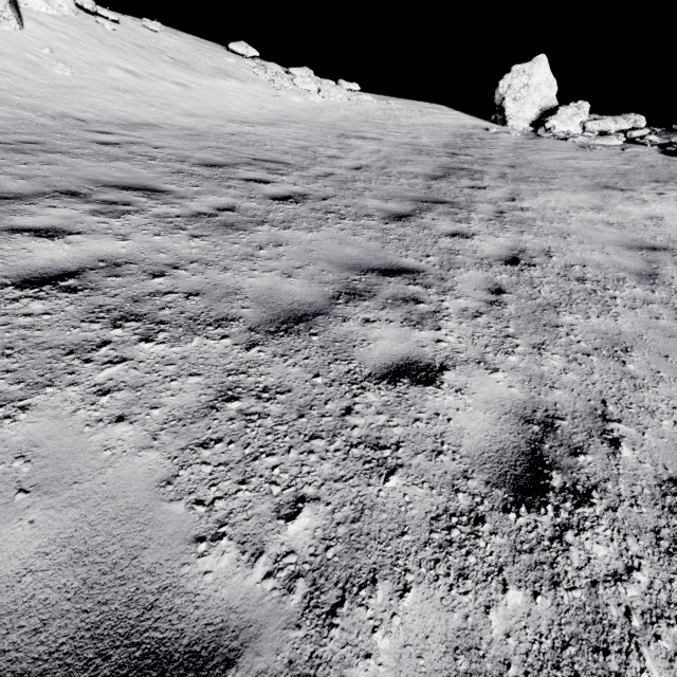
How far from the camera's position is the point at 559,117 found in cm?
1627

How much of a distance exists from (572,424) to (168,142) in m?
9.63

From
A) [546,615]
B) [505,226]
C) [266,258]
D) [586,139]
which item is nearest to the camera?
[546,615]

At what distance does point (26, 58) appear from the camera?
10102mm

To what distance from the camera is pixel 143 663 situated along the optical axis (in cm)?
121

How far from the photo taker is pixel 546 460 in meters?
2.24

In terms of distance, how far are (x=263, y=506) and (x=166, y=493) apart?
49 cm

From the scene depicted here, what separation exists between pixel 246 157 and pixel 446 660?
9386 millimetres

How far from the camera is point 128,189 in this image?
507cm

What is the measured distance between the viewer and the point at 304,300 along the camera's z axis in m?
3.39

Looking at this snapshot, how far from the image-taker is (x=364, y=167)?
962 cm

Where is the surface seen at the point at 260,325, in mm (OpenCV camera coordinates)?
(-676, -115, 2941)

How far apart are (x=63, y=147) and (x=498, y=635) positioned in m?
8.85

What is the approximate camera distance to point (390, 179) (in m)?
8.94

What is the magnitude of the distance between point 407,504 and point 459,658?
0.63 meters

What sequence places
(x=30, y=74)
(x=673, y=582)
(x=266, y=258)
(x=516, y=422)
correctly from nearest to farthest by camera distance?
(x=673, y=582)
(x=516, y=422)
(x=266, y=258)
(x=30, y=74)

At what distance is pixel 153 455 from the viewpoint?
184 cm

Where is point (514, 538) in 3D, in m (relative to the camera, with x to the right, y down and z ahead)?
(0.93, 1.06, 1.79)

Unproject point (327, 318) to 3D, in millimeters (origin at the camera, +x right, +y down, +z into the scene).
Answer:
(-105, -184, 3186)

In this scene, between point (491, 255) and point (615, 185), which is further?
point (615, 185)

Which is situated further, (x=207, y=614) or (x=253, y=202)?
(x=253, y=202)

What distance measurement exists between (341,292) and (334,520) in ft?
7.88
